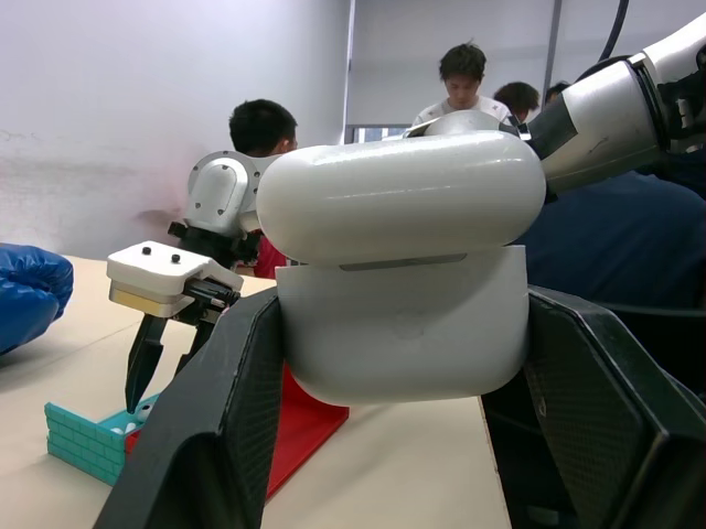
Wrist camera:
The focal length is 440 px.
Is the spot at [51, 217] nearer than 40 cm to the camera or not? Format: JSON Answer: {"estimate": false}
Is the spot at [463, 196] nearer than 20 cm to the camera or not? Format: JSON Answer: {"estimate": true}
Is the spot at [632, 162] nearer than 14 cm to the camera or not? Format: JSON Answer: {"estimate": false}
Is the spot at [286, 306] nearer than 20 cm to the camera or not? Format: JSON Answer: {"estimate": true}
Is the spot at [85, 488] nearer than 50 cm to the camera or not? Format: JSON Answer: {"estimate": true}
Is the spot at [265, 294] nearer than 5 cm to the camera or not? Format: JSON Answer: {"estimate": false}
